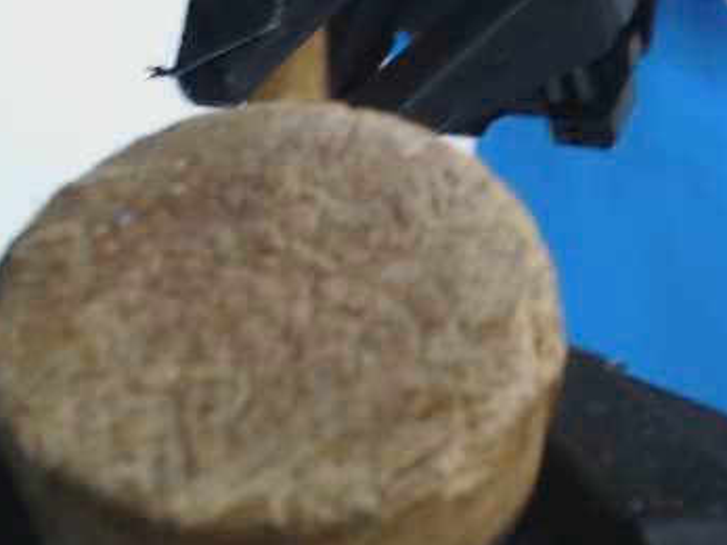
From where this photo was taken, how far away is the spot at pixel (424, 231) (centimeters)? It's 9.3 cm away.
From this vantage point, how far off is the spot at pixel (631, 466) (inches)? 4.1 in.
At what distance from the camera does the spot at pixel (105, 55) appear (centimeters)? Maybe 52.9 cm.
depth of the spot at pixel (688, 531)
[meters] About 0.093 m.
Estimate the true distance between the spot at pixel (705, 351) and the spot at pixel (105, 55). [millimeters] Around 260 mm.
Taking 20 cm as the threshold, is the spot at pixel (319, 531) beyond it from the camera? no
